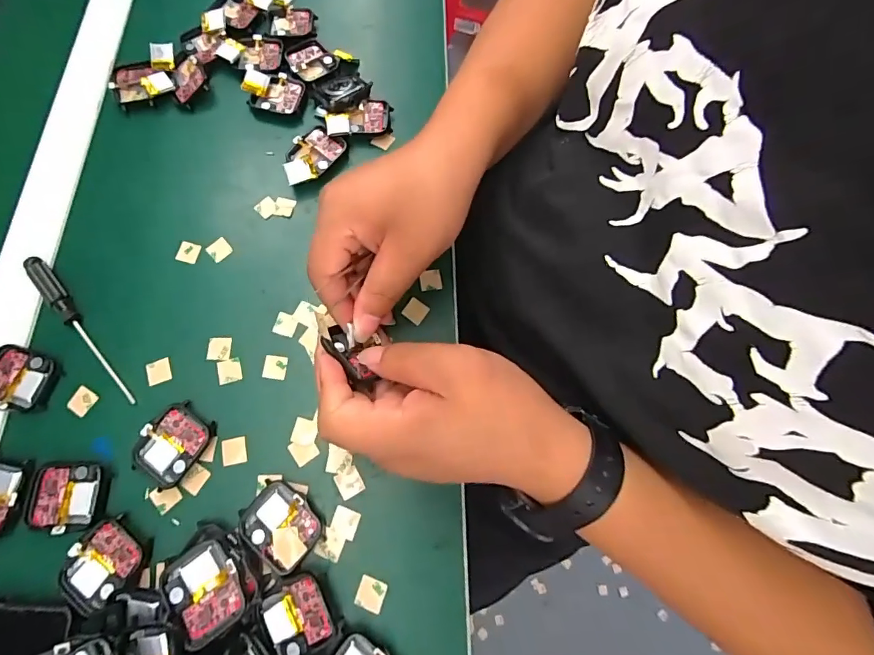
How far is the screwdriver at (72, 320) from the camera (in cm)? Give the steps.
Opposite edges: (29, 257), (130, 405)
Real size parallel to the image plane ≈ 12.3 cm
Size in the image = √((130 − 29)² + (405 − 257)²) = 179 px
Focal length ≈ 450 px
Distance from the camera = focal length × real size ÷ size in the image = 450 × 12.3 ÷ 179 = 30.9 cm
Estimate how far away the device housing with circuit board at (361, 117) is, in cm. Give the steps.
Opposite edges: (322, 115), (391, 122)
Real size parallel to the image plane ≈ 5.7 cm
Size in the image = √((391 − 322)² + (122 − 115)²) = 69 px
Distance from the camera = focal length × real size ÷ size in the image = 450 × 5.7 ÷ 69 = 37.2 cm
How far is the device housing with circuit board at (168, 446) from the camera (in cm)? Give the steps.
Opposite edges: (145, 473), (201, 417)
Real size parallel to the image plane ≈ 5.0 cm
Size in the image = √((201 − 145)² + (473 − 417)²) = 79 px
Distance from the camera = focal length × real size ÷ size in the image = 450 × 5.0 ÷ 79 = 28.5 cm
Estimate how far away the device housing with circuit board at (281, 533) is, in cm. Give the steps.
Opposite edges: (255, 497), (312, 551)
Real size parallel to the image plane ≈ 4.7 cm
Size in the image = √((312 − 255)² + (551 − 497)²) = 79 px
Distance from the camera = focal length × real size ÷ size in the image = 450 × 4.7 ÷ 79 = 26.8 cm
